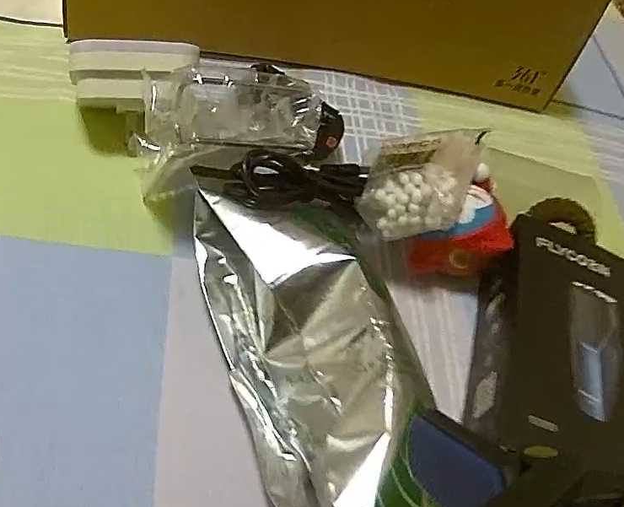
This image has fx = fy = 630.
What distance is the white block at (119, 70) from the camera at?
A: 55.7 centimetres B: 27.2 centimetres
B
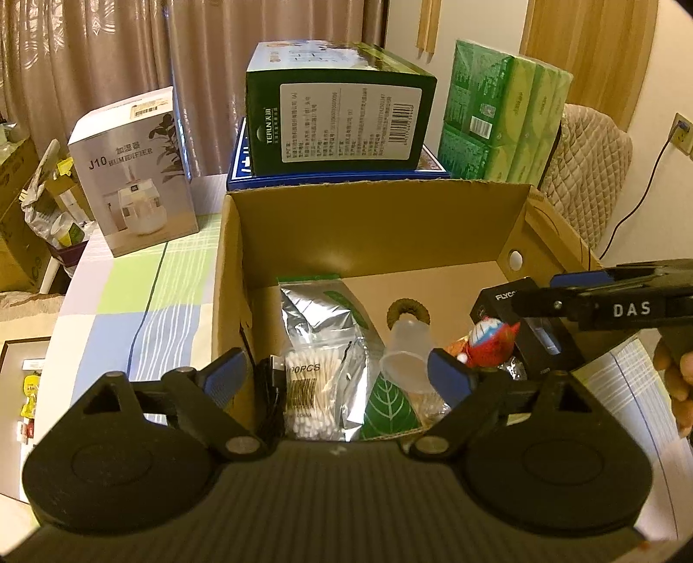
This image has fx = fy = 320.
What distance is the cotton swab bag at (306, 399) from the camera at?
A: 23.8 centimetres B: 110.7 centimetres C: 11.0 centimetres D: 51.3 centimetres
A
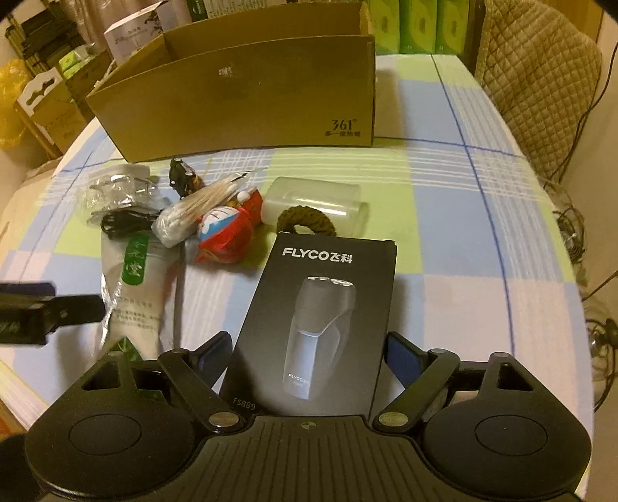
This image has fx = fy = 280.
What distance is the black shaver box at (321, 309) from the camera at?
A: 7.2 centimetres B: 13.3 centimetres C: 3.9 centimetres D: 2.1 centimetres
B
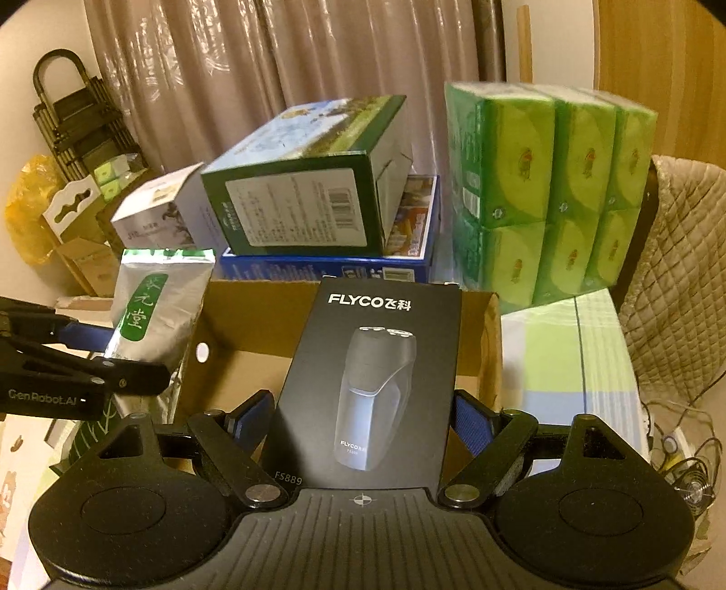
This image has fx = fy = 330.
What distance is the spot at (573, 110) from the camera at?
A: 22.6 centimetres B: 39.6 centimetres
A
